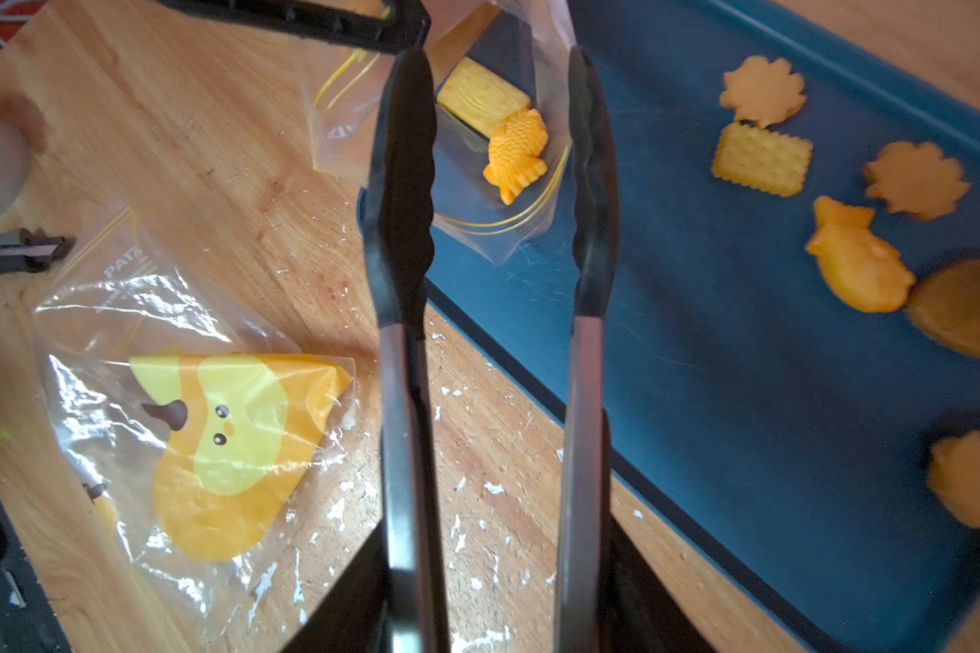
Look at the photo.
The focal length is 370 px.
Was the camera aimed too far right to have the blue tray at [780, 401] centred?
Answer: no
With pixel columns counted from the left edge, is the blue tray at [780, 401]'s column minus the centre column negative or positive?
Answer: positive
